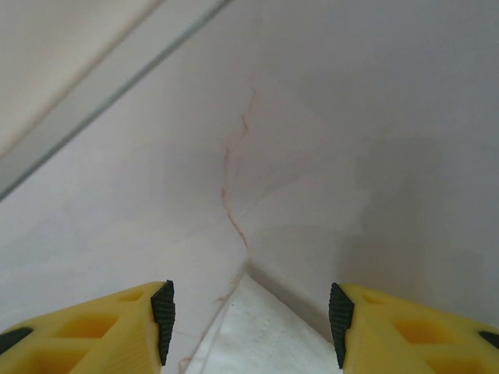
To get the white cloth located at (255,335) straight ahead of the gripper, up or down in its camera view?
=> down
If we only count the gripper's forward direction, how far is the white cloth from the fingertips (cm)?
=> 0.8 cm
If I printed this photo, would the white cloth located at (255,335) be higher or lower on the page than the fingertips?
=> lower
